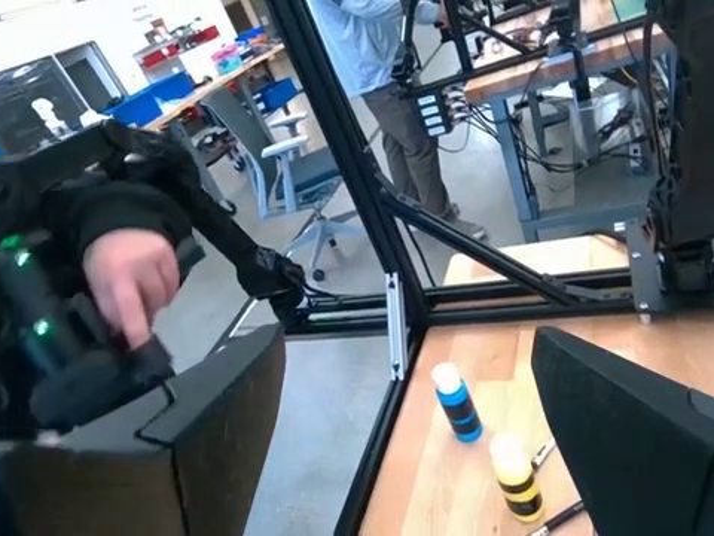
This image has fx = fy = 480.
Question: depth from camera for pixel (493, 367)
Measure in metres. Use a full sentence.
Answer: Pixel (493, 367) appears at a camera distance of 0.633m.

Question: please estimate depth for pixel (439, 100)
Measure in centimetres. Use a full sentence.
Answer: The distance between the lens and pixel (439, 100) is 190.5cm.

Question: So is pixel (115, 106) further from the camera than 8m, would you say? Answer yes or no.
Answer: no

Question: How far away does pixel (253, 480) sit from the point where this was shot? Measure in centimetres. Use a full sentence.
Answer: The range from the camera to pixel (253, 480) is 8.9cm.

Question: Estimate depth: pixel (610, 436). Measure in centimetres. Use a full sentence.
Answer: Seen from the camera, pixel (610, 436) lies at a depth of 7.7cm.

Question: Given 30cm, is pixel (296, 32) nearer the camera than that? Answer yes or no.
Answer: no

